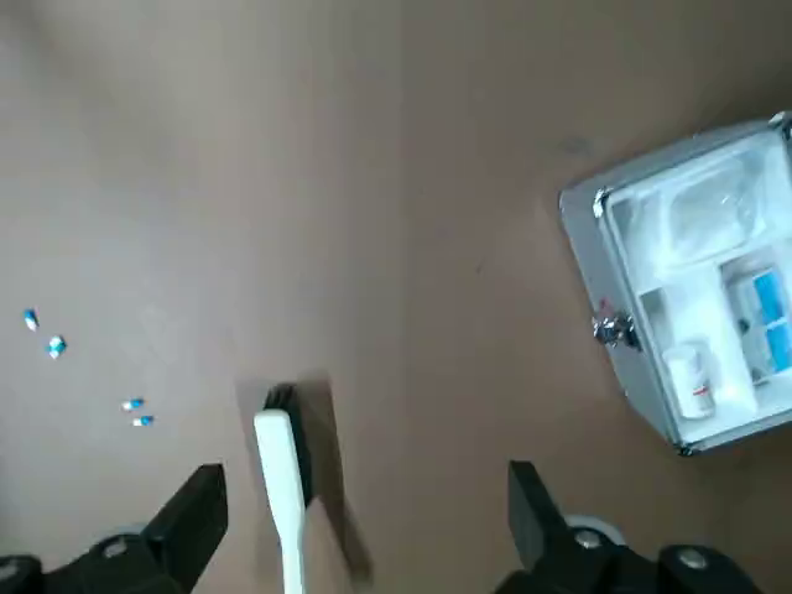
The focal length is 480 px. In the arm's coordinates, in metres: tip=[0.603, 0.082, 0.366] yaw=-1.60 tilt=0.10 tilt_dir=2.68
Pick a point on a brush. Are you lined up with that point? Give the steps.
Brush: pixel (285, 457)
Where the gripper would land: (405, 279)
Error right in the picture ≈ -0.127 m
Error up in the picture ≈ -0.183 m
Picture right, in the arm's axes = (cos(yaw), sin(yaw)) = (cos(-1.60), sin(-1.60)) = (-0.029, -1.000)
Picture up, in the arm's axes = (-sin(yaw), cos(yaw)) = (1.000, -0.029)
Move = error right × picture right + error up × picture up = -0.127 × (-0.029, -1.000) + (-0.183) × (1.000, -0.029) = (-0.179, 0.132) m
New position = tip + move = (0.603, 0.082) + (-0.179, 0.132) = (0.424, 0.214) m
Length of the move = √((-0.179)² + 0.132²) = 0.222 m
Lined up (within 0.02 m)? 0.222 ≥ 0.02, so no
